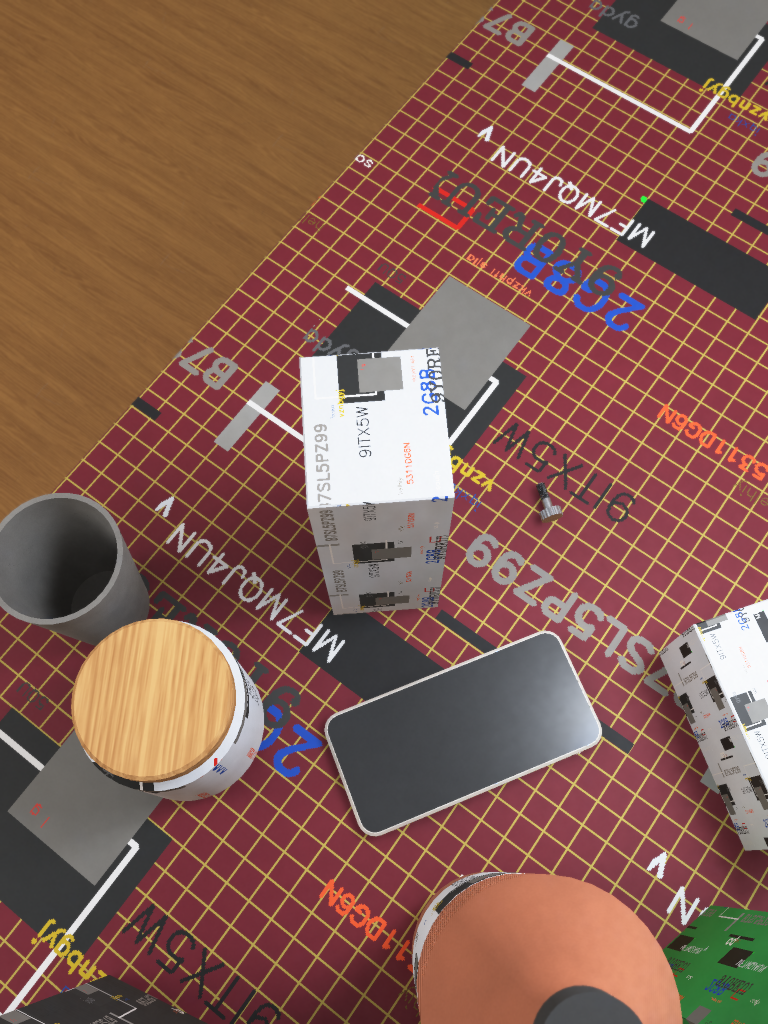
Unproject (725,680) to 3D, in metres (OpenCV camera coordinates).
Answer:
(0.183, 0.090, 0.523)

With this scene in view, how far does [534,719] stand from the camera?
584 mm

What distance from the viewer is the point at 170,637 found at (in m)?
0.505

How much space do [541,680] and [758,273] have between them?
340mm

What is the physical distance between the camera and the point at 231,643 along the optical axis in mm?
611

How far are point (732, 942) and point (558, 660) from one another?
0.183 meters

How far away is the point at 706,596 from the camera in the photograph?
0.617 metres

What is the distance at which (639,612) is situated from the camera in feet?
2.014

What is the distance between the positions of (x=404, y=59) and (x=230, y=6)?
391mm

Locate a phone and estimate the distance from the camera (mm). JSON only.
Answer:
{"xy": [461, 732], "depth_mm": 582}

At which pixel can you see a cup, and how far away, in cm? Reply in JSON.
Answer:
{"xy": [69, 568], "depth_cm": 60.0}

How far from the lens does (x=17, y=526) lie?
21.09 inches

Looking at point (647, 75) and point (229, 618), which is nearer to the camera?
point (229, 618)

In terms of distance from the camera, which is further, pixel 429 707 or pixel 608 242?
pixel 608 242

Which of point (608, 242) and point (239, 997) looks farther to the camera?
point (608, 242)

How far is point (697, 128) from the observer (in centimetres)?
74.3

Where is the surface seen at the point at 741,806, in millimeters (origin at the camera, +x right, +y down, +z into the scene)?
(201, 166, 548)

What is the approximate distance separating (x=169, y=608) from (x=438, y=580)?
0.179m

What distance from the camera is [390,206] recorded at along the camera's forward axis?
722 mm
